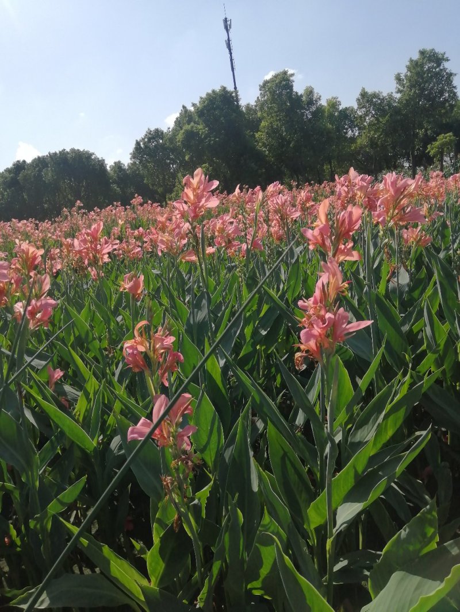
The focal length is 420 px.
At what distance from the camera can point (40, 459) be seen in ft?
4.20

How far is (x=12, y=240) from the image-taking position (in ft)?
29.6

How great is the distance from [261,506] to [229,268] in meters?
2.52

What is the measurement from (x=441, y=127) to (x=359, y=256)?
49118 mm

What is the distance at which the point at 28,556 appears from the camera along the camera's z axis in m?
1.20

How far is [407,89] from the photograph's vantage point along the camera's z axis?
42750 millimetres

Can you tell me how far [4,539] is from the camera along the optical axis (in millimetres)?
1236

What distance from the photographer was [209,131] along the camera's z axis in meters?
32.7

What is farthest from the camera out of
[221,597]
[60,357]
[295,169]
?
[295,169]

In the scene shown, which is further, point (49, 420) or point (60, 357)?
point (60, 357)

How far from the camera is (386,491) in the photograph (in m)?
1.16

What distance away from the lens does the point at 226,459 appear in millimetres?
1134

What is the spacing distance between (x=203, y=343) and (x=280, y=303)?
41 centimetres

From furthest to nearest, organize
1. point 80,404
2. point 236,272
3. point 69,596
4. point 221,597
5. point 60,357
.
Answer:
point 236,272, point 60,357, point 80,404, point 221,597, point 69,596

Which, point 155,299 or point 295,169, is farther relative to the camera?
point 295,169

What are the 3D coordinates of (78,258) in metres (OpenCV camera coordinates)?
(-1.01, -0.32, 2.79)

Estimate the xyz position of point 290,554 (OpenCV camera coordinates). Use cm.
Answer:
(13, 55, 92)

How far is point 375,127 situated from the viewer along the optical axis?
4112 cm

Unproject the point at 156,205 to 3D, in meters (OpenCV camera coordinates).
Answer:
(-1.59, -2.18, 9.05)

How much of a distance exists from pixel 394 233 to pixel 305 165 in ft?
111

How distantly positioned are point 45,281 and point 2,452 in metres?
0.59

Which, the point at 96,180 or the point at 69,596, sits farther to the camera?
the point at 96,180

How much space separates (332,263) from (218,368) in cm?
65
